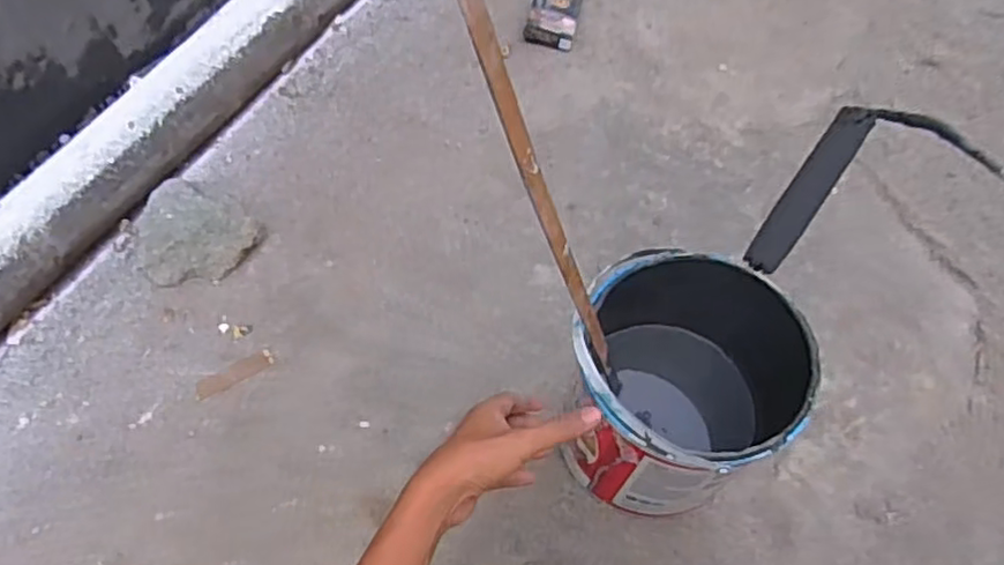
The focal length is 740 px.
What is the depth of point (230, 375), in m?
0.767
